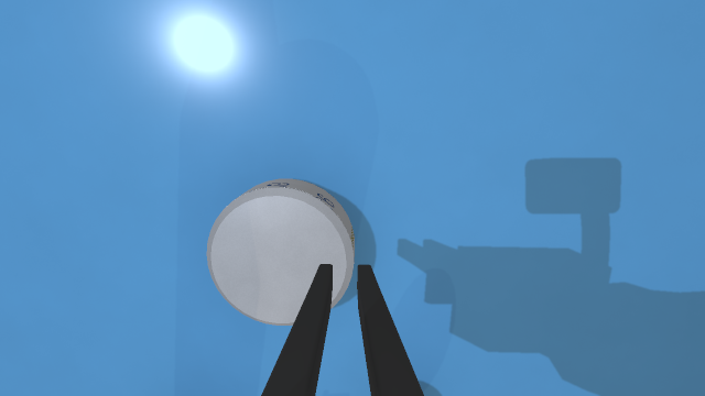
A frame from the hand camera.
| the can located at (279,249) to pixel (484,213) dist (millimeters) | 129 |
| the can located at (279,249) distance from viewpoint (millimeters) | 216 |
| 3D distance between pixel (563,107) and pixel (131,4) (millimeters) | 259 |
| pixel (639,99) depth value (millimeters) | 226 |
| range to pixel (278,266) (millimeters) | 219 |
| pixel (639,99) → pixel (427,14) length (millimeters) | 133 |
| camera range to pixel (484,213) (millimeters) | 244 |
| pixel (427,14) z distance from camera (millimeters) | 219 |
